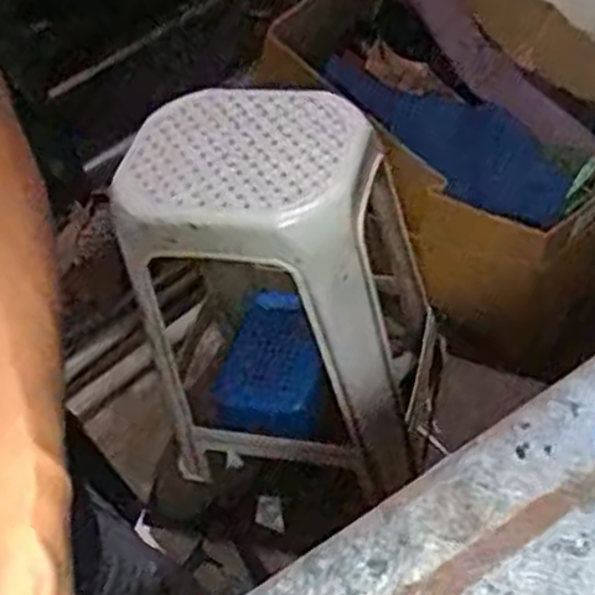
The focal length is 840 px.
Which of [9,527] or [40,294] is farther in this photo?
[40,294]

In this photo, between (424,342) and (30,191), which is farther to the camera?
(424,342)

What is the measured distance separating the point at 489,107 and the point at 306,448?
2.508ft

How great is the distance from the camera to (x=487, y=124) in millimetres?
1626

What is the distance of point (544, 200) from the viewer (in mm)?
1579

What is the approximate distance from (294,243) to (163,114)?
299mm

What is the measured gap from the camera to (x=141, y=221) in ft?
3.508

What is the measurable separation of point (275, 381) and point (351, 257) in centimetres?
49.9

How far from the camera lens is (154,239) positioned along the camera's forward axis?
42.96 inches

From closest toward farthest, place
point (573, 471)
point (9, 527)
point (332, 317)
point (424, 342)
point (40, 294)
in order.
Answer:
1. point (9, 527)
2. point (40, 294)
3. point (573, 471)
4. point (332, 317)
5. point (424, 342)

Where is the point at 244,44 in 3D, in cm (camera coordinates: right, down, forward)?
(-10.2, -50.2, 170.5)

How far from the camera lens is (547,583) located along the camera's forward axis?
406 mm

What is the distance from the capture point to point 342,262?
107.7cm

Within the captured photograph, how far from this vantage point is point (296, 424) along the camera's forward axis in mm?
1497

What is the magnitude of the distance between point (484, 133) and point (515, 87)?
0.102 meters

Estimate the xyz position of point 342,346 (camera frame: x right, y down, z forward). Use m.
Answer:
(0.063, 0.067, 1.135)

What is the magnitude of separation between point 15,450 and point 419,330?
1155mm

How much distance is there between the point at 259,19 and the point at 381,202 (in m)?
0.603

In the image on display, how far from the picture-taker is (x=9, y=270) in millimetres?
382

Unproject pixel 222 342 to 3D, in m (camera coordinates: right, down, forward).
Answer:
(-0.136, 0.085, 1.562)

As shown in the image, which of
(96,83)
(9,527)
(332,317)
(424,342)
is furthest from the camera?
(96,83)

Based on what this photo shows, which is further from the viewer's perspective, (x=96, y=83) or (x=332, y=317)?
(x=96, y=83)

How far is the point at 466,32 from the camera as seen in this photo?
1.633 meters
